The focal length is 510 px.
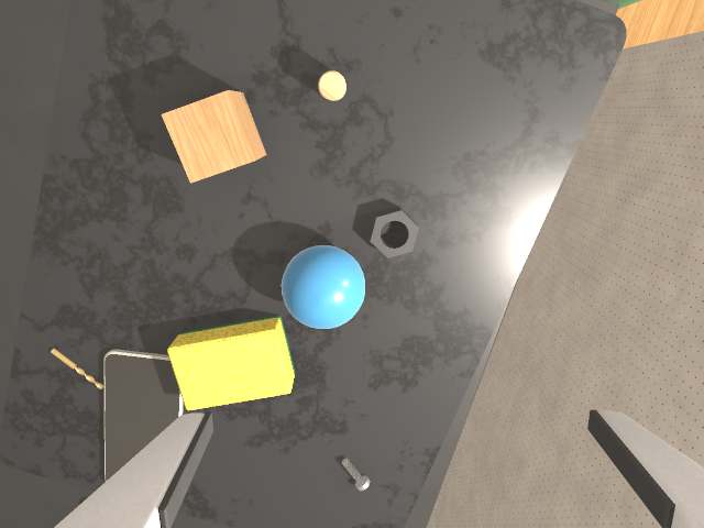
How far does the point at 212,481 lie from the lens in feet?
1.789

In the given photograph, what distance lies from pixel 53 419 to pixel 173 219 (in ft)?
0.831

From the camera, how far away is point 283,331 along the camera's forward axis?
0.486m

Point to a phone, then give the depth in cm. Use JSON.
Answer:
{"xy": [136, 404], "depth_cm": 50.9}

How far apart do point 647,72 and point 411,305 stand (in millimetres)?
796

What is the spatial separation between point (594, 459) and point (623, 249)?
0.361 metres

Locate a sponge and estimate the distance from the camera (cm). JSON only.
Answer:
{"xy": [232, 362], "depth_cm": 46.3}

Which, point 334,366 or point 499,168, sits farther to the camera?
point 334,366

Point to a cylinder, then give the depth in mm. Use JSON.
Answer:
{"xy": [332, 86], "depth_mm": 392}

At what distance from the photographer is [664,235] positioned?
80.0cm

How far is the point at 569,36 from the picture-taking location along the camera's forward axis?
42.0cm

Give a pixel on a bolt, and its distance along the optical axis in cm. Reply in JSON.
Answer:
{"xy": [356, 475], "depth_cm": 53.1}

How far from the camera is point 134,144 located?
444mm

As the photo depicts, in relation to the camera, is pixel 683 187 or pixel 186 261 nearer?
pixel 186 261

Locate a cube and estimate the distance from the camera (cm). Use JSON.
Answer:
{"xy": [215, 134], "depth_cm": 38.9}

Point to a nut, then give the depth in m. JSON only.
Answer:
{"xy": [398, 245], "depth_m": 0.456}

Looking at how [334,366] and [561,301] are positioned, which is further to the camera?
[561,301]

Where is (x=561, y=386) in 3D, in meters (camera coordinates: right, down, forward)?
(0.407, 0.238, 0.991)

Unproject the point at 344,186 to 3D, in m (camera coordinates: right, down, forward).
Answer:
(-0.006, -0.069, 0.455)

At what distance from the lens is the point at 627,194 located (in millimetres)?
928

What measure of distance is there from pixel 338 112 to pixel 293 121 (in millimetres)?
39

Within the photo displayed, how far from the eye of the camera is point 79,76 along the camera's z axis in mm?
428

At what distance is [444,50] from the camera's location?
0.423 m
